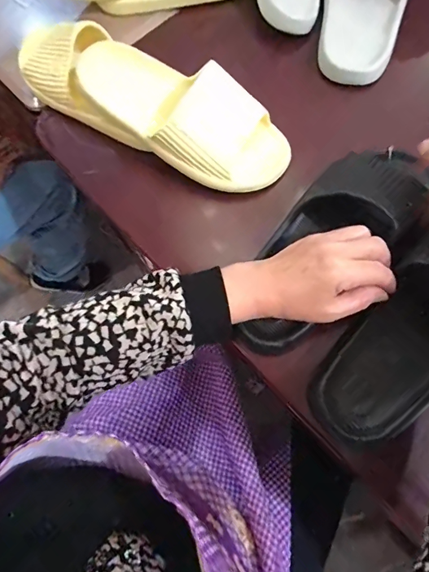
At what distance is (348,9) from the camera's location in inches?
19.89

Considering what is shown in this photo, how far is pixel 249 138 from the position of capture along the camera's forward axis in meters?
0.412

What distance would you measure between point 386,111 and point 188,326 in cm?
65.8

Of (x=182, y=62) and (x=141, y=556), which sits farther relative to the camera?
(x=182, y=62)

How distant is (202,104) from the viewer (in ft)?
1.313

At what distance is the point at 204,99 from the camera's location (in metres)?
0.399

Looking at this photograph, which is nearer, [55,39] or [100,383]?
[100,383]

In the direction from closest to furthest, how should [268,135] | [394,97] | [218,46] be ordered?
[268,135]
[218,46]
[394,97]

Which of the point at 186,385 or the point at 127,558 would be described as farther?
the point at 186,385

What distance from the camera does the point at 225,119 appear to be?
40.6cm

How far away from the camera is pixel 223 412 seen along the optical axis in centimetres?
62.3

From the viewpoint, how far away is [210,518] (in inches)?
17.77

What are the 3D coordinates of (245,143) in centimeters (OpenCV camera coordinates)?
(3.3, -15.0, 41.1)

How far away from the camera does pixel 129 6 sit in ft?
1.706

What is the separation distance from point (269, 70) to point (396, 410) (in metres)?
0.461

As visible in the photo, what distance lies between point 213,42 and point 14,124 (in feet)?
1.831

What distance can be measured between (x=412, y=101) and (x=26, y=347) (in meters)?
0.784

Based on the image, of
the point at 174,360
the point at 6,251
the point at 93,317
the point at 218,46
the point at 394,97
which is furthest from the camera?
the point at 6,251

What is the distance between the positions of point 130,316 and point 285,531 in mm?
374

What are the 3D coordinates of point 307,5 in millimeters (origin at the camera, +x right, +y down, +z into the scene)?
(124, -374, 509)

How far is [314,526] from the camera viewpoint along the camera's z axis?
61.4 cm

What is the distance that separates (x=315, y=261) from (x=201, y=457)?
36.5 cm

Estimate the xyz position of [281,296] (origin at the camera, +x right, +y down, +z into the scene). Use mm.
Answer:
(59, 9, 351)
